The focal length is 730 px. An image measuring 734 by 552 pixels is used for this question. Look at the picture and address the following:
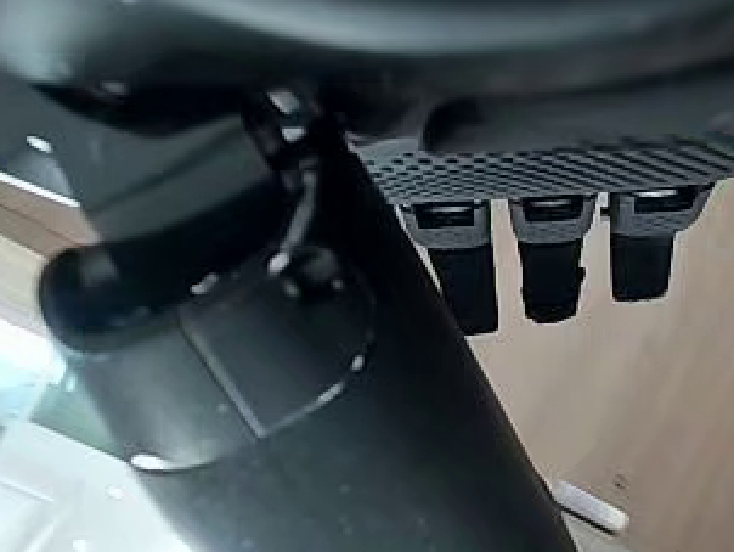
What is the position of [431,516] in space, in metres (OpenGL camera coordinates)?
(0.006, -0.021, -0.063)

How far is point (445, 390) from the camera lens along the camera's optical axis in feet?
0.212

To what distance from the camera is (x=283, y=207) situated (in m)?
0.059

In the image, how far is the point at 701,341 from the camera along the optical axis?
568 mm

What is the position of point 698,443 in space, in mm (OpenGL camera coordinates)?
(269, -135, -557)

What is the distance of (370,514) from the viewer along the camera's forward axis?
0.200ft

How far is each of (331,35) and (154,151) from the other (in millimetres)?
16

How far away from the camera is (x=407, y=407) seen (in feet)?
0.203

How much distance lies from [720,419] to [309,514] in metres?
0.589

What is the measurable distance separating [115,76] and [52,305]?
1.8 centimetres

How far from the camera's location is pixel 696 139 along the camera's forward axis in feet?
0.237

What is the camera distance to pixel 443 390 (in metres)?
0.065

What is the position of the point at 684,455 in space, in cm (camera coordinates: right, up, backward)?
(25.6, -14.4, -55.5)

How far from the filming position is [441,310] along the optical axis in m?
0.068

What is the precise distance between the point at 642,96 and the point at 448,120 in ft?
0.054

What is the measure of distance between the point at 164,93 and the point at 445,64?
0.068 feet

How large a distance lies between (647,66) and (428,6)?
0.018m

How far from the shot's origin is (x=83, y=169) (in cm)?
5.9
